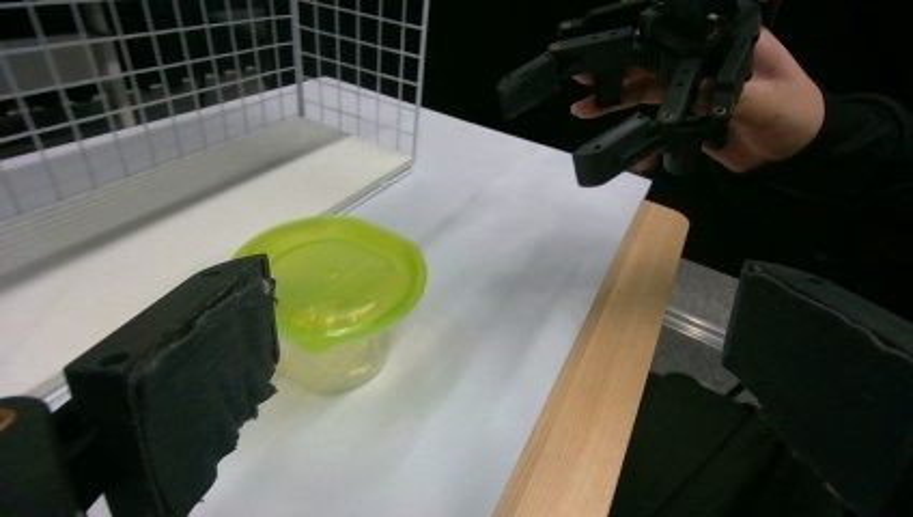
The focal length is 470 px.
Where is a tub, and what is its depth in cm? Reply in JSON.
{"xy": [334, 287], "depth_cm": 25.1}
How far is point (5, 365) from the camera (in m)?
0.23
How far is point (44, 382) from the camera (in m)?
0.23
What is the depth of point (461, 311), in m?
0.34
